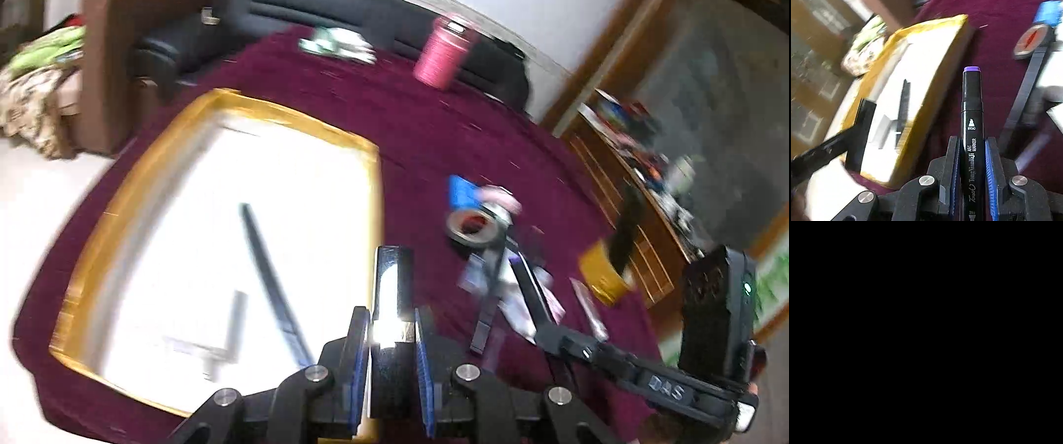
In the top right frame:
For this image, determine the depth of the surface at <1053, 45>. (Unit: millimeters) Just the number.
177
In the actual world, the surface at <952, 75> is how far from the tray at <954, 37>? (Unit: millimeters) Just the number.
57
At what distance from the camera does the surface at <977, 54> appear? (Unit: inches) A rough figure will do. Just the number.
12
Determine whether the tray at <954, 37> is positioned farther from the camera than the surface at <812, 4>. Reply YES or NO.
NO.
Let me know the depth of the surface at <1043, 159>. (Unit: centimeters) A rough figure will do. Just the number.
16
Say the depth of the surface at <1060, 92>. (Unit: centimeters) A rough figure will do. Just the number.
15
